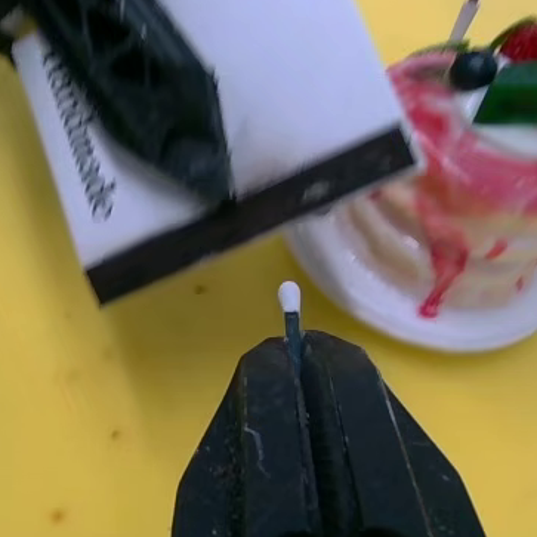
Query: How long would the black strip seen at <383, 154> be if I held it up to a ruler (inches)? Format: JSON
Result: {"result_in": 3.2}
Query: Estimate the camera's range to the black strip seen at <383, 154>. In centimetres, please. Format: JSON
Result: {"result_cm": 12.9}
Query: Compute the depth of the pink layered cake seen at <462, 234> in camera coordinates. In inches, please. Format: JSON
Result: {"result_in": 7.3}
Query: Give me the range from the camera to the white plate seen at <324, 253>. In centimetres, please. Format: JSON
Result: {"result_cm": 21.9}
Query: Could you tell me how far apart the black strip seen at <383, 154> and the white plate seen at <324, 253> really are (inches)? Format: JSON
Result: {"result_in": 3.6}
